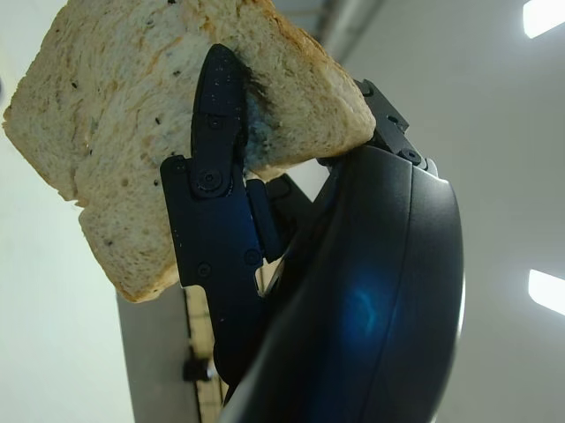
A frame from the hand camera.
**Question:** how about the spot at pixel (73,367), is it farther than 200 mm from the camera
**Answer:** Yes

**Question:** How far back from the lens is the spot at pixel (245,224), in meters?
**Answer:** 0.078

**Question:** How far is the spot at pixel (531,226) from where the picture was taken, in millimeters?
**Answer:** 1848

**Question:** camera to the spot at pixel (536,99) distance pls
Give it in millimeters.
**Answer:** 1880

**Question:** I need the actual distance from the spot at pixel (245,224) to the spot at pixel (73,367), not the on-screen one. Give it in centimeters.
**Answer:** 54.5

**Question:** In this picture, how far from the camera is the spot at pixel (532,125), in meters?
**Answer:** 1.893

